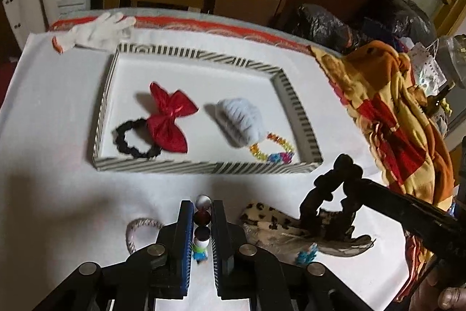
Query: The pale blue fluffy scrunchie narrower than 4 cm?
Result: No.
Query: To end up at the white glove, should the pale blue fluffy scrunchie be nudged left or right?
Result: Left.
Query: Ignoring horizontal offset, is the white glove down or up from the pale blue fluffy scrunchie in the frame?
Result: Up.
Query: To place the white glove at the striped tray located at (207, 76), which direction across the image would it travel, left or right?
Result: Right.
